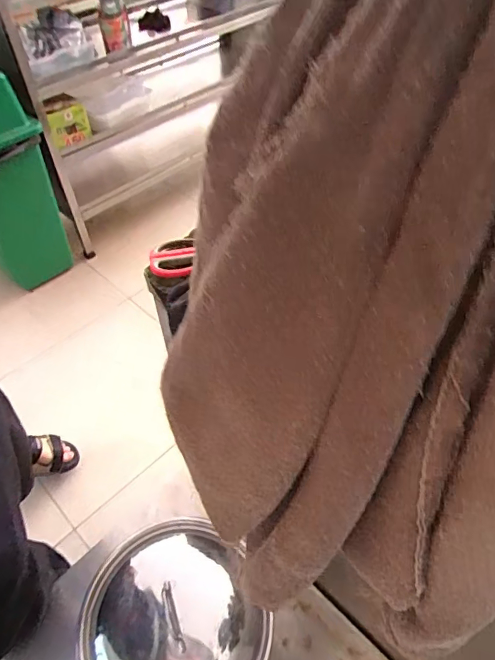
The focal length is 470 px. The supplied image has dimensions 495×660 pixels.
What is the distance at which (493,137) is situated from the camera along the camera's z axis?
125 mm

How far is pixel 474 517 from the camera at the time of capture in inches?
7.20

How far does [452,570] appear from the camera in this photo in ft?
0.674

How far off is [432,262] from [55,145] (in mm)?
1687

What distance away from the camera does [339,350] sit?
0.585 feet

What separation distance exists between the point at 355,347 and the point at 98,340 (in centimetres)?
155.9

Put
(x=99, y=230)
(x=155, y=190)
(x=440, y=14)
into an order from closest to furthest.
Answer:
(x=440, y=14) → (x=99, y=230) → (x=155, y=190)

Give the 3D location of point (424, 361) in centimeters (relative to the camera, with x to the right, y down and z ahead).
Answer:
(6.3, 1.1, 16.6)

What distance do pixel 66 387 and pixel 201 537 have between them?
2.991ft

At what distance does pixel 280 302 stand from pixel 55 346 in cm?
155.4

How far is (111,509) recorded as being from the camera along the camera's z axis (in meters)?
1.225

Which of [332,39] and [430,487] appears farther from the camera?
[430,487]

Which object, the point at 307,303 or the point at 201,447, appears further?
the point at 201,447

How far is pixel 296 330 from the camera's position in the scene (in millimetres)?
182

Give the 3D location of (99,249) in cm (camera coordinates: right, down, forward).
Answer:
(-63.7, -34.7, 199.7)

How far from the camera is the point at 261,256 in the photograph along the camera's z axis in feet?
0.569

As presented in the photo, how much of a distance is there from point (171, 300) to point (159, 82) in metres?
1.602

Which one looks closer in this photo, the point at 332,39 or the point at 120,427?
the point at 332,39

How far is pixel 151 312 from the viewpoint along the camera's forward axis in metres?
1.700

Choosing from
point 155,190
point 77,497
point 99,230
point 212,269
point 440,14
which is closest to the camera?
point 440,14

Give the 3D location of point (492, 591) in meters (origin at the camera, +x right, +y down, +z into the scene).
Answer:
(0.104, 0.112, 0.199)

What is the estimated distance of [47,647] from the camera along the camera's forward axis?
2.876 feet
